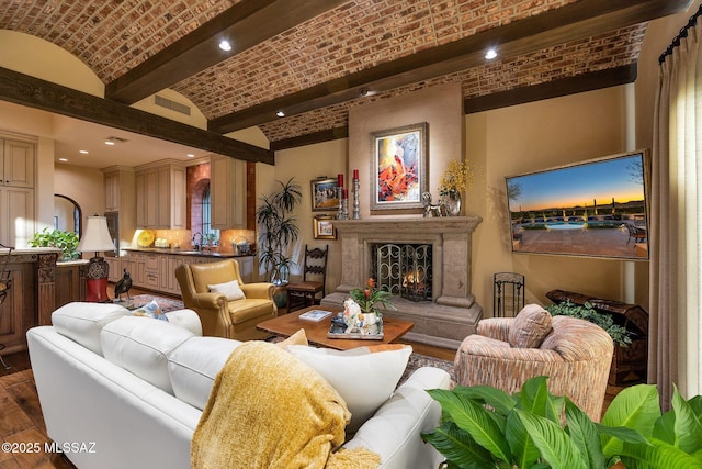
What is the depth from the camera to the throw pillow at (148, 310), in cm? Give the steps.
Edge pixels: (132, 313), (168, 319)
Actual size across the line of sight ≈ 23.5 cm
Size in pixels = √((168 - 132)² + (319 - 313)²) = 36 px
Focal length ≈ 290 px
Depth = focal length · actual size / size in pixels = 290 · 23.5 / 36 = 189.3 cm
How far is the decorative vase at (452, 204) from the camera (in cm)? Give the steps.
Edge pixels: (451, 189), (451, 216)
Actual size across the line of sight ≈ 32.3 cm
Size in pixels = 216 - 189 = 27 px
Depth = focal length · actual size / size in pixels = 290 · 32.3 / 27 = 346.9 cm
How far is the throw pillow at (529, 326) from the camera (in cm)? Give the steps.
Edge pixels: (509, 326), (552, 326)
Actual size across the line of sight ≈ 26.7 cm
Size in pixels = 552 - 509 = 43 px
Depth = focal length · actual size / size in pixels = 290 · 26.7 / 43 = 180.1 cm
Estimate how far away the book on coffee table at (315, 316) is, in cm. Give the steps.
Edge pixels: (299, 315), (331, 315)
Actual size across the line of sight ≈ 32.0 cm
Size in pixels = 331 - 299 = 32 px
Depth = focal length · actual size / size in pixels = 290 · 32.0 / 32 = 290.0 cm
